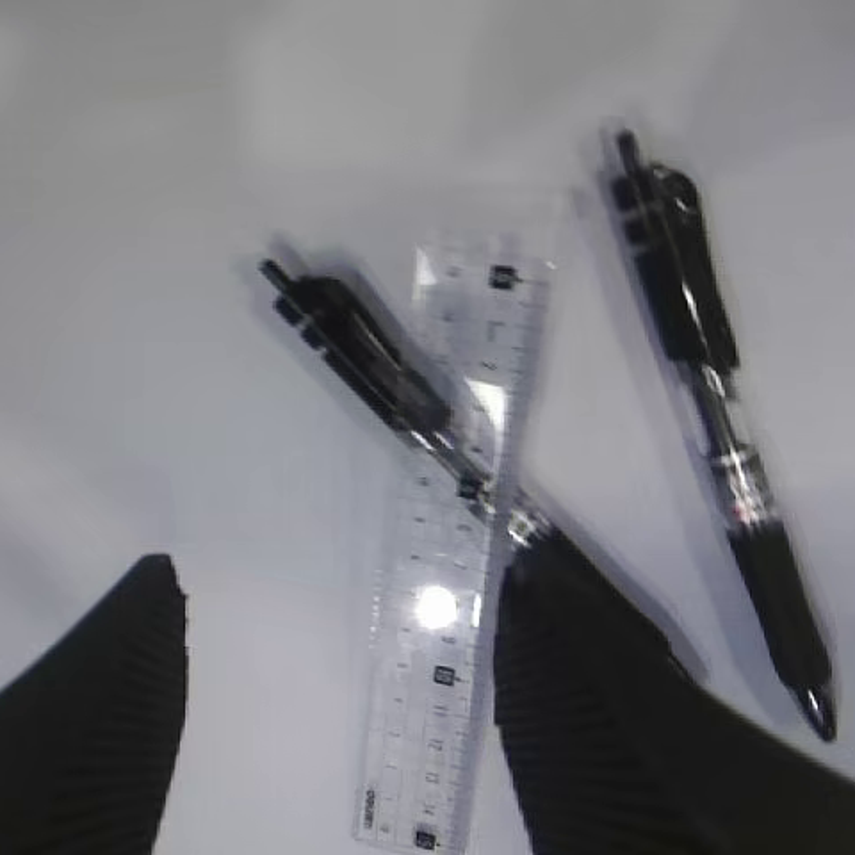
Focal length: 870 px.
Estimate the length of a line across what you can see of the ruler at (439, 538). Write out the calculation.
True size ≈ 2.9 cm
Edges: (393, 532), (510, 548)
Size in the image = √((510 - 393)² + (548 - 532)²) = 118 px
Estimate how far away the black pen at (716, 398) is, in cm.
19.5
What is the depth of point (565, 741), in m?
0.09
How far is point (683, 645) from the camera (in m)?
0.21
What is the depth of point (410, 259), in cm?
20.7
